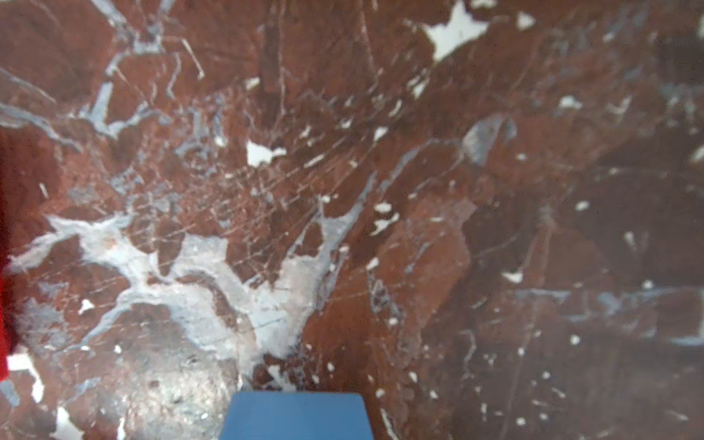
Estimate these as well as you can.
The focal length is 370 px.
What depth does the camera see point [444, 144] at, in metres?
Approximately 0.092 metres.
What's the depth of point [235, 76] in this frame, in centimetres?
The depth is 8.6 centimetres.
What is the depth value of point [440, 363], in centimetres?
Approximately 9.8 centimetres.
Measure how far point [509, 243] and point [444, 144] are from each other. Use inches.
Approximately 1.1 inches.
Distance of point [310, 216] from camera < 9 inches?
yes
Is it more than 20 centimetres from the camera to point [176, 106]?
no
